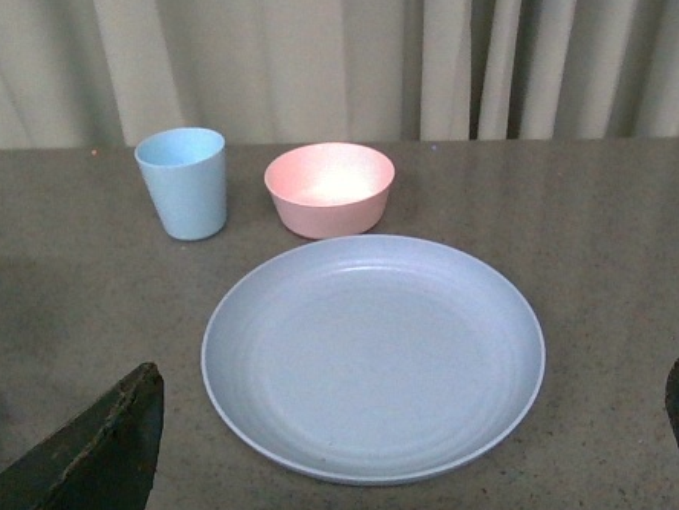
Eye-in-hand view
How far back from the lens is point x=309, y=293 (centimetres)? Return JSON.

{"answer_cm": 47.2}

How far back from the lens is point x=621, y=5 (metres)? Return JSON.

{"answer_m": 0.616}

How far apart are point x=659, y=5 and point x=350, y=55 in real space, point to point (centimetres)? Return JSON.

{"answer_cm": 34.5}

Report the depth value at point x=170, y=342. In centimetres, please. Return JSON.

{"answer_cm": 44.7}

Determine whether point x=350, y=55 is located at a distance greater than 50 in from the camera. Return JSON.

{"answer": false}

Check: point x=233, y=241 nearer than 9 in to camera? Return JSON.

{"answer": false}

